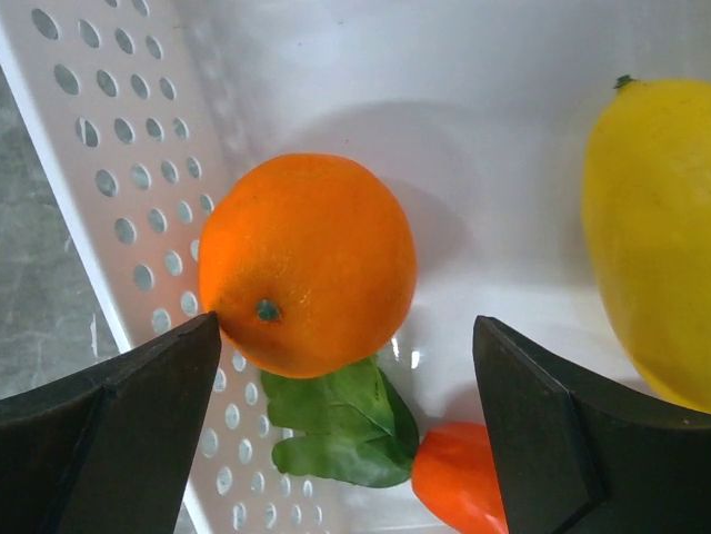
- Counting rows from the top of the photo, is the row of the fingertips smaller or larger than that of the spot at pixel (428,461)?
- smaller
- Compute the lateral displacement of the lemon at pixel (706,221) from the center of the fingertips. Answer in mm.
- right by 96 mm
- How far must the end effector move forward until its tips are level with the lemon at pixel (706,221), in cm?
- 0.9 cm
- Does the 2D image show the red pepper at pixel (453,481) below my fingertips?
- yes
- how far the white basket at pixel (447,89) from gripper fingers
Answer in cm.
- 9.7 cm
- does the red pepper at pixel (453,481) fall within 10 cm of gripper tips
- yes
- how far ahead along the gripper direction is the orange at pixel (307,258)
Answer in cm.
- 0.7 cm
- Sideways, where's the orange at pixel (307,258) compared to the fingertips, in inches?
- left by 0.4 in
